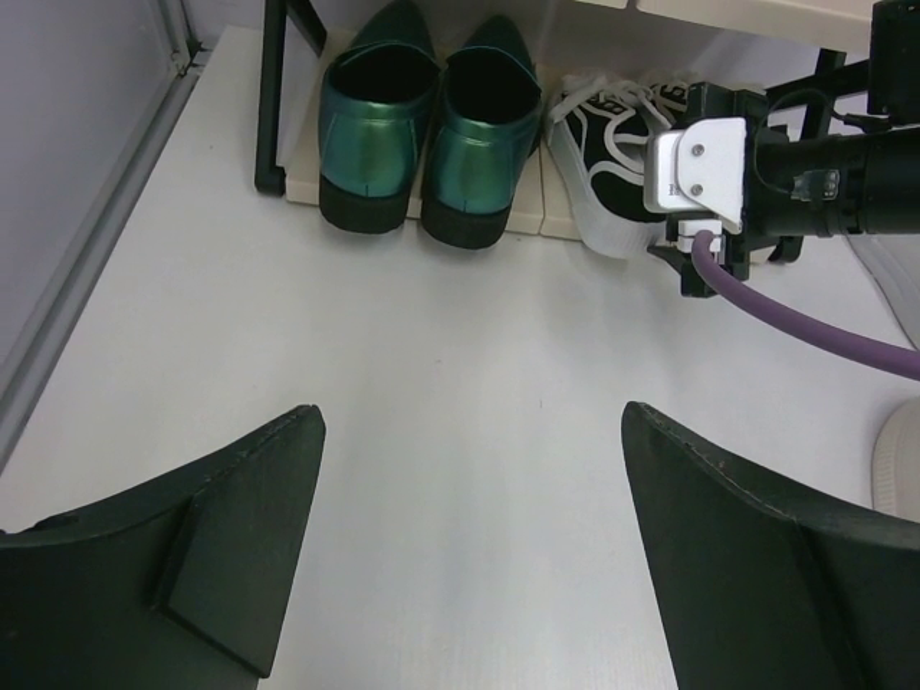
Query: If I put my fingers on the left side of the green shoe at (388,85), from the camera's view, are they between the green shoe and the sneaker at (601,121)?
Result: no
Query: Of left or right, which half of the picture contains the sneaker?
Result: right
